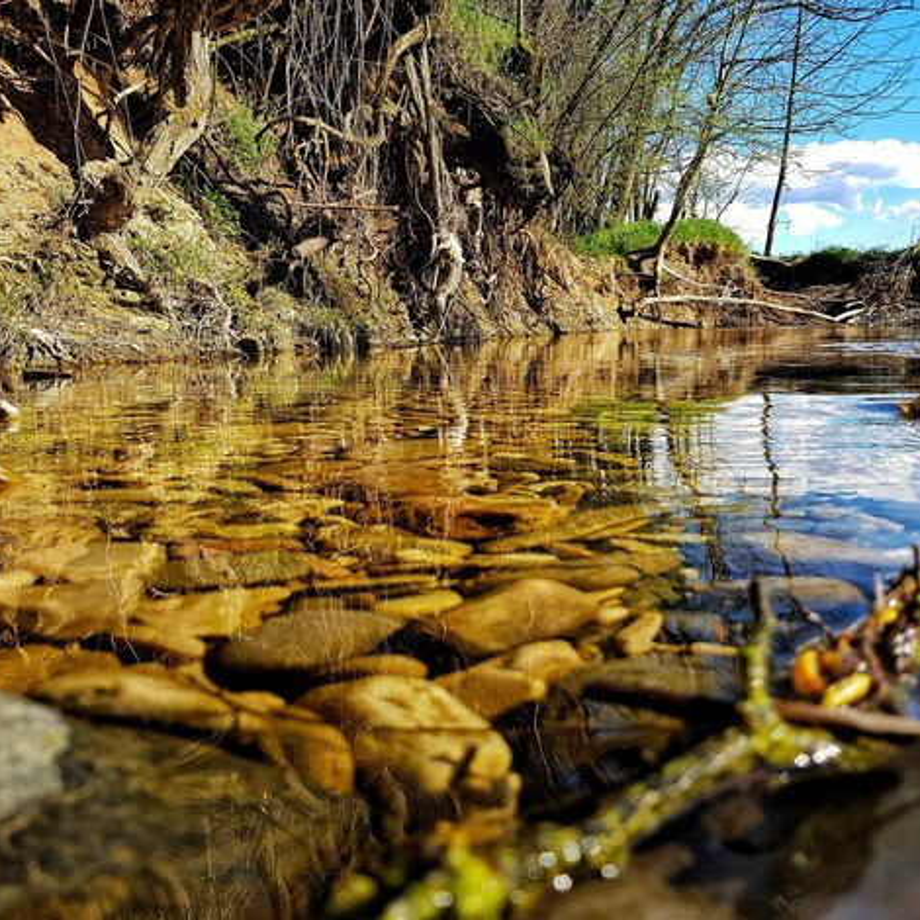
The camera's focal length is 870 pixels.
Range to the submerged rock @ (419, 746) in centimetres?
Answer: 49.6
